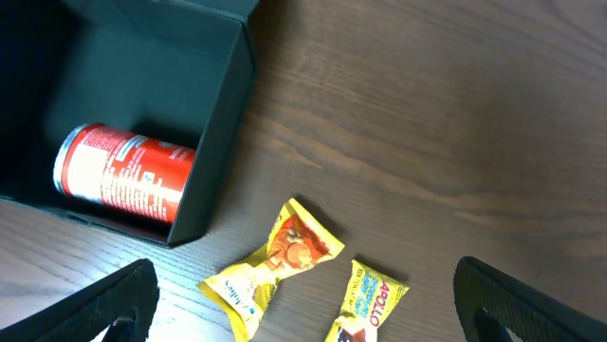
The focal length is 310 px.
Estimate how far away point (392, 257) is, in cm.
29.9
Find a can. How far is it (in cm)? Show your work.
Pixel: (123, 170)
Edge pixels: (59, 152), (184, 188)
Span in the image = sqrt((184 - 59)**2 + (188 - 152)**2) = 130 px
Physical span ~ 10.1 cm
Depth = focal length * physical span / span in the image = 310 * 10.1 / 130 = 24.1 cm
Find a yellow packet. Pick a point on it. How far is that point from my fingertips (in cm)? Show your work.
Where the fingertips would meet: pixel (300, 282), depth ~ 9.5 cm
Yellow packet: pixel (300, 246), depth ~ 26.3 cm
Ahead = object depth - fingertip depth = 26.3 - 9.5 = 16.8 cm
Right of the fingertips ~ 0.0 cm
Down from the fingertips ~ 3.1 cm
Distance = sqrt(ahead**2 + right**2 + down**2) = sqrt(16.8**2 + 0.0**2 + 3.1**2) = 17.1 cm
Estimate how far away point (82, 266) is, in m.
0.287
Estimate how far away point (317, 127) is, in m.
0.315
